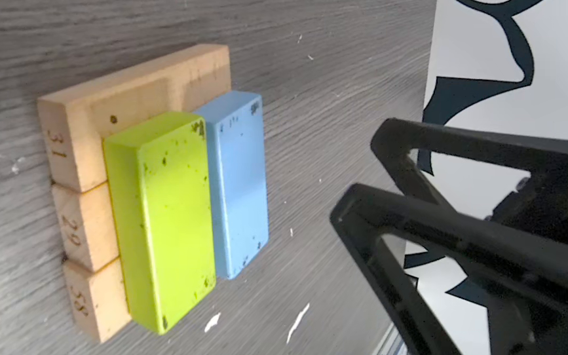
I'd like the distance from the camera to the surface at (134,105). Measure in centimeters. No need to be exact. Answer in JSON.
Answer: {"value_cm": 13}
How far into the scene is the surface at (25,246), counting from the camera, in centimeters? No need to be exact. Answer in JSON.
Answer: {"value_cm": 12}
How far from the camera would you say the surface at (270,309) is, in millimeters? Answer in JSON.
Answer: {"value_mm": 277}
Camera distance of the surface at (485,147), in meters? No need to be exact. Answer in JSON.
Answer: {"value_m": 0.19}
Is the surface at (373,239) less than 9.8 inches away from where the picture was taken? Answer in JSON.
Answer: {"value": true}
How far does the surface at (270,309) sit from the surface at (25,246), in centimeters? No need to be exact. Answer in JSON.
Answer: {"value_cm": 18}
